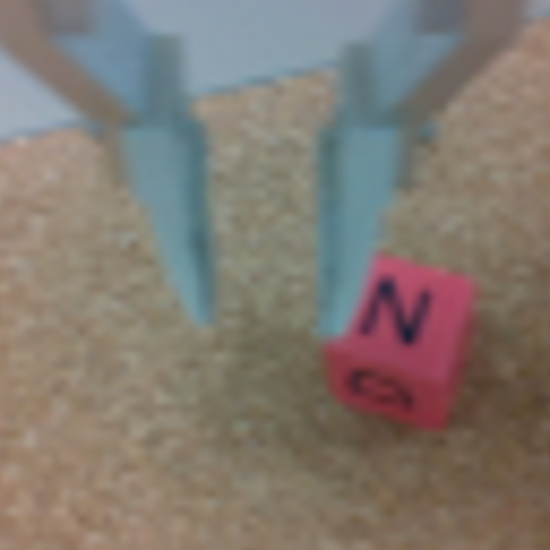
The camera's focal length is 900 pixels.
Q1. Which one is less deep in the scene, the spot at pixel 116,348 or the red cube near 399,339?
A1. the red cube near 399,339

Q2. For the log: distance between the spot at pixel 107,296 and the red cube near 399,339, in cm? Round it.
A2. 11 cm

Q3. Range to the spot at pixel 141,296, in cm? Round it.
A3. 31 cm

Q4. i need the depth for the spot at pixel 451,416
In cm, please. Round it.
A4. 27 cm

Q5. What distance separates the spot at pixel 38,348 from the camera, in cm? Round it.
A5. 31 cm

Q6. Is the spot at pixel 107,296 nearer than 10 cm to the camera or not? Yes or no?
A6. no

